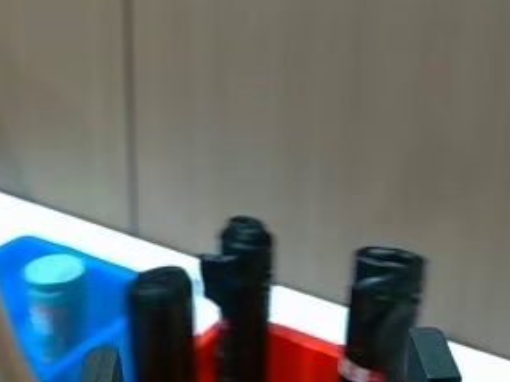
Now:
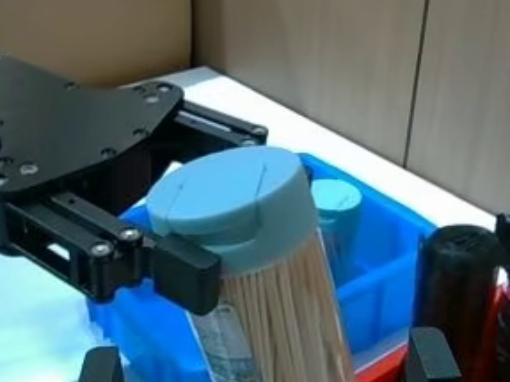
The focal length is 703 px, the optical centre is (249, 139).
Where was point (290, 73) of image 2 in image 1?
[13, 163]
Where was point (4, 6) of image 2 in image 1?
out of view
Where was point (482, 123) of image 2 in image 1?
[194, 183]
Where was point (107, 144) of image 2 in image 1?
out of view
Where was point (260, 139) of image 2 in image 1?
out of view
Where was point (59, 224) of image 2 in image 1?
out of view
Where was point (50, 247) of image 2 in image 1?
out of view
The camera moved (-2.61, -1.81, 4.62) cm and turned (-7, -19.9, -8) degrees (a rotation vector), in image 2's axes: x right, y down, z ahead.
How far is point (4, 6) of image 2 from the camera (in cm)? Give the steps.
Same point in image 1: out of view, so can't triangulate
Depth by eye ≈ 82.5 cm
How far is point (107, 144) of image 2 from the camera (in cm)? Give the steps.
Same point in image 1: out of view, so can't triangulate
Depth by eye ≈ 23.1 cm
